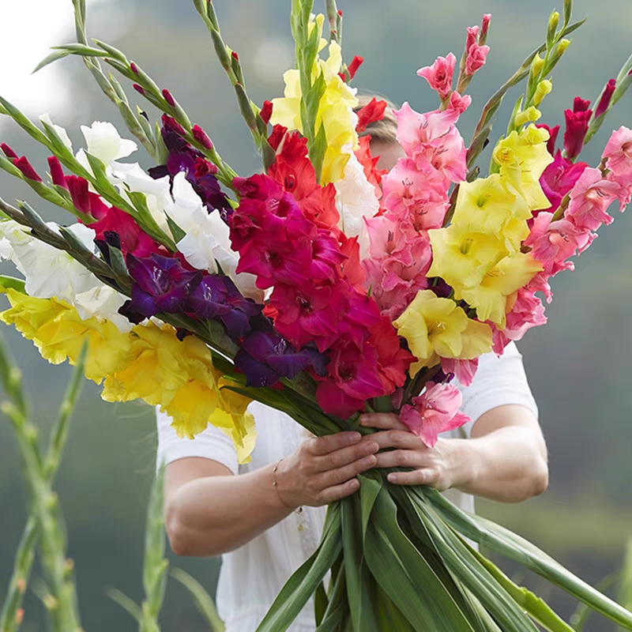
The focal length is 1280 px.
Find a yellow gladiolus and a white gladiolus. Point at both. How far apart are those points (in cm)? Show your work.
Yellow gladiolus: at (327, 110), depth ≈ 191.1 cm
White gladiolus: at (206, 237), depth ≈ 184.0 cm
Offset in the image plane ≈ 26.2 cm
Depth offset = 191.1 − 184.0 = 7.1 cm
Straight-line distance = √(offset in the image plane² + depth offset²) = √(26.2² + 7.1²) = 27.1 cm
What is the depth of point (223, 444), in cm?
279.6
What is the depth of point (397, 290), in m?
1.909
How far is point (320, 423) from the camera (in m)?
2.020
